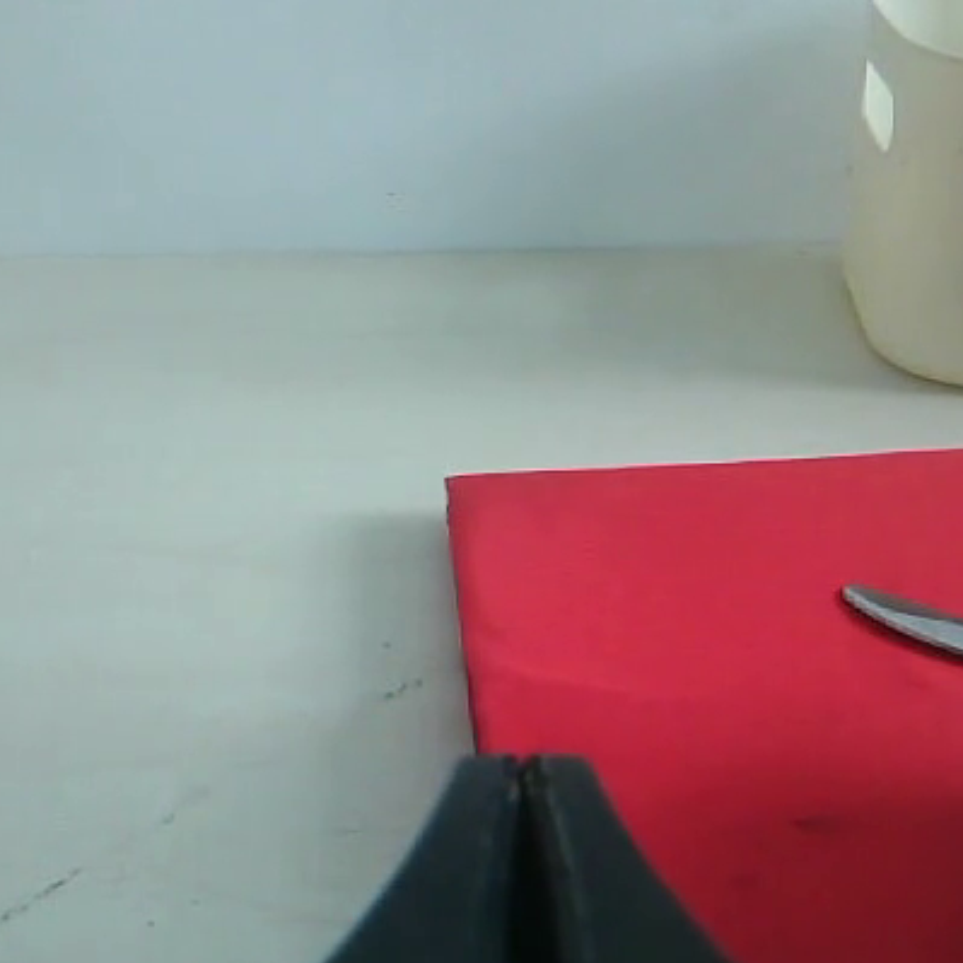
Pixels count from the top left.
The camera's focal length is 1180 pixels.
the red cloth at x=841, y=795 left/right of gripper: Right
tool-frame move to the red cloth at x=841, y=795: Right: 86 mm / down: 110 mm / forward: 176 mm
